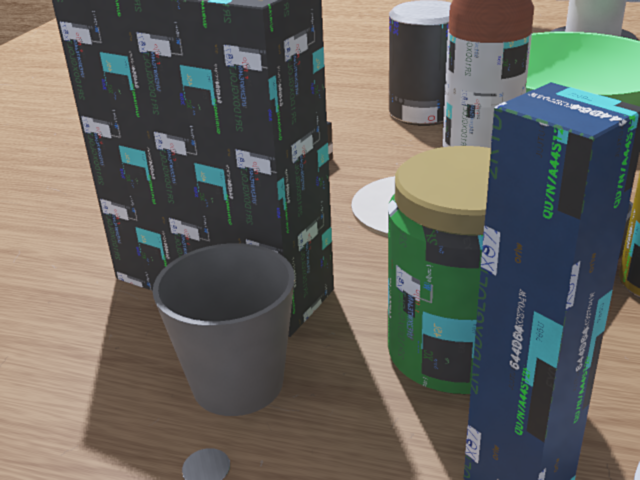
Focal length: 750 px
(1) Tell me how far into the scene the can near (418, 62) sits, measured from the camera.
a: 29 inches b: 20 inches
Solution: a
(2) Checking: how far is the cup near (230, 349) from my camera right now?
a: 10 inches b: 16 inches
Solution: b
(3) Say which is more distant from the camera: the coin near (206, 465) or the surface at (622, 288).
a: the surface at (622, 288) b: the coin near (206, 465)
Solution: a
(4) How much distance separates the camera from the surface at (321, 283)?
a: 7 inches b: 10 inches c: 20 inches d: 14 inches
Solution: c
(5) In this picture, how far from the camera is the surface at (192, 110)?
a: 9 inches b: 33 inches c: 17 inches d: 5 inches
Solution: c
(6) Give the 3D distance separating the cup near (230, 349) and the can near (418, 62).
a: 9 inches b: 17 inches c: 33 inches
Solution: b
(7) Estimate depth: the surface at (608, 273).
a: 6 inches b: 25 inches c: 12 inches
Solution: c
